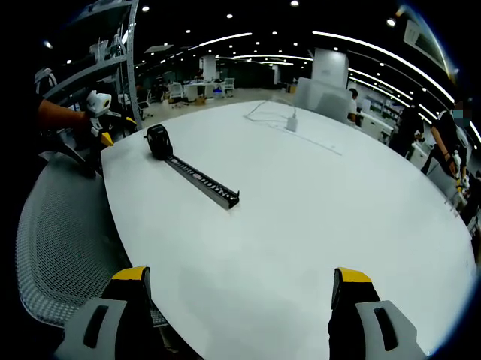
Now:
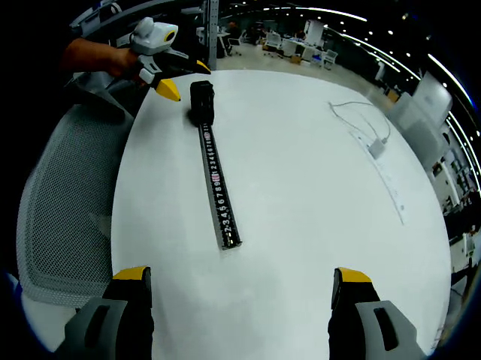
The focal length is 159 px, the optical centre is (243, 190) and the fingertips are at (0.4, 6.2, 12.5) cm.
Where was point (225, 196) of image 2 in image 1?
[210, 180]
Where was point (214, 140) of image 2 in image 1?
[181, 160]
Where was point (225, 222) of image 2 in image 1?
[220, 192]
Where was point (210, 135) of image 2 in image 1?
[176, 159]
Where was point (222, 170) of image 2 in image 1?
[199, 171]
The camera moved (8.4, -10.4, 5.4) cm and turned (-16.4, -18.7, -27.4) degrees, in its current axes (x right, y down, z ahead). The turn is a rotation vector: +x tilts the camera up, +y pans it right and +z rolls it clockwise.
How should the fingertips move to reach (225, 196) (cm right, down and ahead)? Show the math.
Same point in image 1: (210, 180)
Lens distortion: small
With the camera's turn undone = (210, 180) rotated by (16.4, 18.7, 27.4) degrees = (281, 131)
Parallax in y = 131 - 196 = -65 px
Pixels from centre = 131 - 190 = -59 px
Depth = (focal length * move down - pixels from centre * move ahead) / parallax = (159 * (-10.4) - (-59) * 5.4) / (-65) = (-1653.6 - (-318.6)) / (-65) = -1335 / (-65) = 20.5 cm
Right of the camera = (x - centre x) * depth / focal length = (225 - 243) * 20.5 / 159 = -2.3 cm
Down from the camera = (y - centre y) * depth / focal length = (196 - 190) * 20.5 / 159 = 0.8 cm
Offset = (right, down, depth) - fingertips = (-2.3, 0.8, 20.5) - (0.4, 6.2, 12.5) = (-2.7, -5.4, 8.0) cm
Between the fingers? no
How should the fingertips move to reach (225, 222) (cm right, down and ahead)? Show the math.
Same point in image 1: (220, 192)
Lens distortion: small
With the camera's turn undone = (220, 192) rotated by (16.4, 18.7, 27.4) degrees = (284, 148)
Parallax in y = 148 - 222 = -74 px
Pixels from centre = 148 - 190 = -42 px
Depth = (focal length * move down - pixels from centre * move ahead) / parallax = (159 * (-10.4) - (-42) * 5.4) / (-74) = (-1653.6 - (-226.8)) / (-74) = -1426.8 / (-74) = 19.3 cm
Right of the camera = (x - centre x) * depth / focal length = (225 - 243) * 19.3 / 159 = -2.2 cm
Down from the camera = (y - centre y) * depth / focal length = (222 - 190) * 19.3 / 159 = 3.9 cm
Offset = (right, down, depth) - fingertips = (-2.2, 3.9, 19.3) - (0.4, 6.2, 12.5) = (-2.6, -2.3, 6.8) cm
Between the fingers? no
